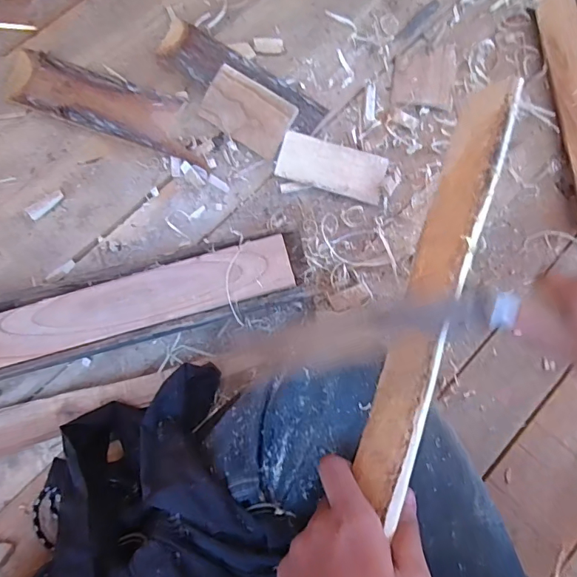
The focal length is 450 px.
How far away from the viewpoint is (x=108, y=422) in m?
0.477

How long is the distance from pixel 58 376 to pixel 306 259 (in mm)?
325

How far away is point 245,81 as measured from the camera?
0.580 metres

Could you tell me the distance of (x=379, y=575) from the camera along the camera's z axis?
0.809 ft

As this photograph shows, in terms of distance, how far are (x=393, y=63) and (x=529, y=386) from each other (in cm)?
46.7

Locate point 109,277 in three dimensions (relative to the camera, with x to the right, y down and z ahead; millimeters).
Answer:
(-201, -12, 504)

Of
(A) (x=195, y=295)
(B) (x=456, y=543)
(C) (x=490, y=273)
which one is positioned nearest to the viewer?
(B) (x=456, y=543)

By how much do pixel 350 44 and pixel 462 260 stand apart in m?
0.460

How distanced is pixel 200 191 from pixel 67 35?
0.320 meters

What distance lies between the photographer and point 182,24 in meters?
0.629

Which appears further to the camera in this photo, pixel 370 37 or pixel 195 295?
pixel 370 37

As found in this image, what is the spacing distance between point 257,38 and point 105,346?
1.558 ft

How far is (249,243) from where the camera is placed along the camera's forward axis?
499 millimetres

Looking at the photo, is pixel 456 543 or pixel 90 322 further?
pixel 90 322

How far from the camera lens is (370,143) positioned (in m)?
0.600

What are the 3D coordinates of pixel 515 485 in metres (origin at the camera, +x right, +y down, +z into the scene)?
(0.252, 0.218, 0.492)

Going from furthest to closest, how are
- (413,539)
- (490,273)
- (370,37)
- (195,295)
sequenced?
(370,37), (490,273), (195,295), (413,539)

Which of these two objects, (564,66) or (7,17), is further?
(7,17)

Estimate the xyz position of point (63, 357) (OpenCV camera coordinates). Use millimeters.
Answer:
(-240, 74, 482)

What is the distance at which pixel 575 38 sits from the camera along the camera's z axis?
0.593 m

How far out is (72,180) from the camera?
589mm

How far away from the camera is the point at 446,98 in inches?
24.00

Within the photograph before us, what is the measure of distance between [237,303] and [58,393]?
9.18 inches
